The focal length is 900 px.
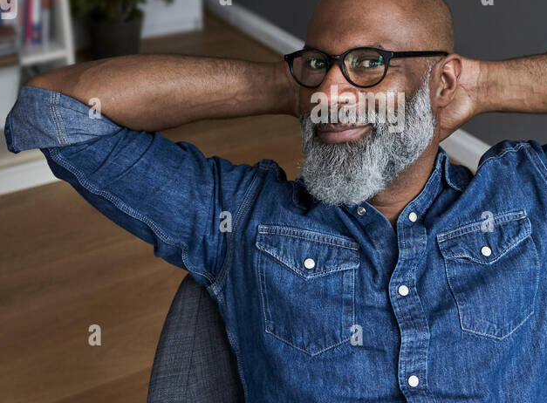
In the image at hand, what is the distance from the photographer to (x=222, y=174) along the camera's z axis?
1.43 m

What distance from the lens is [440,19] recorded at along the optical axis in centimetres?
133

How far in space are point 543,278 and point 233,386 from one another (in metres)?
0.50

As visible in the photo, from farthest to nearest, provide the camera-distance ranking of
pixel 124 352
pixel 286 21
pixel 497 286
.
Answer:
pixel 286 21 > pixel 124 352 > pixel 497 286

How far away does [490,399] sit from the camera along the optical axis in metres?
1.28

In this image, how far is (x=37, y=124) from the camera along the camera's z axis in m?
1.37

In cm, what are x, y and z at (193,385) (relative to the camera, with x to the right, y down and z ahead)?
(-12, 27, 136)

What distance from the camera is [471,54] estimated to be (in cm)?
316

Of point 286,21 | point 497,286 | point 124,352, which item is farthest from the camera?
point 286,21

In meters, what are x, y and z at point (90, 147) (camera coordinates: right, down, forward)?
(-0.27, -0.08, 1.38)

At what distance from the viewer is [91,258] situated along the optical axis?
2.93 m

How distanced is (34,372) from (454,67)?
1577 millimetres

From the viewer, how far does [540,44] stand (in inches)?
110

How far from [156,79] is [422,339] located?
0.56m

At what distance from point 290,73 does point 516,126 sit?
1.79 m

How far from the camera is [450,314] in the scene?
1290 mm

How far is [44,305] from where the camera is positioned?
2.72m

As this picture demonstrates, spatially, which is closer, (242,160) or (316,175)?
(316,175)

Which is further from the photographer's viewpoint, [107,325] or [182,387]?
[107,325]

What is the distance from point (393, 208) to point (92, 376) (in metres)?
1.31

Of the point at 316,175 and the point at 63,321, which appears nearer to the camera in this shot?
the point at 316,175

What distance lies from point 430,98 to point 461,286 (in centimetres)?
29

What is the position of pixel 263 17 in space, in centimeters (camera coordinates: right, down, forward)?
(-5, -92, 451)
